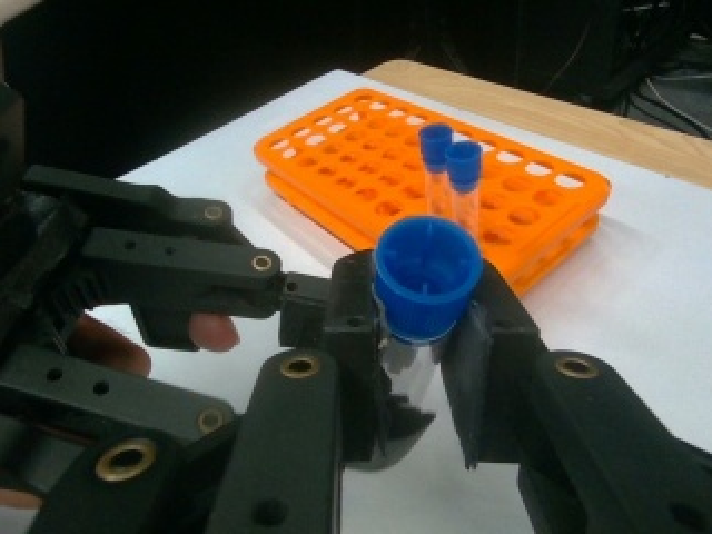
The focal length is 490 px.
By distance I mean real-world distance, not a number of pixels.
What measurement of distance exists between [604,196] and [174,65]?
980 millimetres

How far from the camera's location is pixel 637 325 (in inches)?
10.46

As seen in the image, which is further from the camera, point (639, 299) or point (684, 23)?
point (684, 23)

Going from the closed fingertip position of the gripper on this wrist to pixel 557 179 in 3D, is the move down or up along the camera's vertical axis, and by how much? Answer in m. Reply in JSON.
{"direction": "up", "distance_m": 0.061}

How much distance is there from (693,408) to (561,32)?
1419 millimetres

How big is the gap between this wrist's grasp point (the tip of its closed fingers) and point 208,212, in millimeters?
65

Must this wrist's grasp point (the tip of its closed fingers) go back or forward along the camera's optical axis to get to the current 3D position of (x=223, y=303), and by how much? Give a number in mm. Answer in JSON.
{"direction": "forward", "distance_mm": 27}

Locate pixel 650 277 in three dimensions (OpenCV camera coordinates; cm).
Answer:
(17.8, 0.6, 28.8)

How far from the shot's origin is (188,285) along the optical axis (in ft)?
0.44

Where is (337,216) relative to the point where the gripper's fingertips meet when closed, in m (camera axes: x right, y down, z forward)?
(-0.023, -0.042, 0.229)

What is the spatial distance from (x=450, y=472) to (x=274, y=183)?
0.855 ft

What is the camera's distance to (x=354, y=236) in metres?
0.33

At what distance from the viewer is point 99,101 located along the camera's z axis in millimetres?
901

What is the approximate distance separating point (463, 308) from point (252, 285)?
0.07 m

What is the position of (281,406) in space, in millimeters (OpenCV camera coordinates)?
(-9, 18, 61)

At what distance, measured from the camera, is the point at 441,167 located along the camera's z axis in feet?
0.75

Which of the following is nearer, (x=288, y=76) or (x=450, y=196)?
(x=450, y=196)

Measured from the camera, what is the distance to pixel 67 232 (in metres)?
0.12

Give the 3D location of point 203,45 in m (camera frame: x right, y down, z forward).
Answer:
(-0.335, -0.487, 1.061)

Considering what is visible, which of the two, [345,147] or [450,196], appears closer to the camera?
[450,196]

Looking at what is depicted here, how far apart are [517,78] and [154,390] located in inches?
64.05

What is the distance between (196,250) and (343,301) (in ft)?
0.21

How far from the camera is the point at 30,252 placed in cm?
11.6

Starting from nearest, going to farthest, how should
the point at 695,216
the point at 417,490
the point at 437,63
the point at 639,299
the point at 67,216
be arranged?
the point at 67,216 → the point at 417,490 → the point at 639,299 → the point at 695,216 → the point at 437,63

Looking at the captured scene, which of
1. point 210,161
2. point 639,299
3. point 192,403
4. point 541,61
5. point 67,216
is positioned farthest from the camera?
point 541,61

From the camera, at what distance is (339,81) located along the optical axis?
0.57m

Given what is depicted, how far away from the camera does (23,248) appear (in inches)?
4.62
